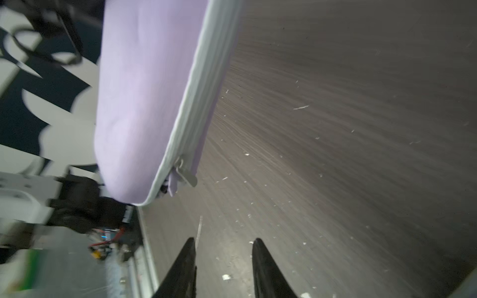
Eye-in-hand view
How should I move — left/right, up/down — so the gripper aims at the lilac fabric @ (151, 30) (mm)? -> left by 33, then up by 98
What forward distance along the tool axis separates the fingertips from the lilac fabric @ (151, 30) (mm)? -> 19
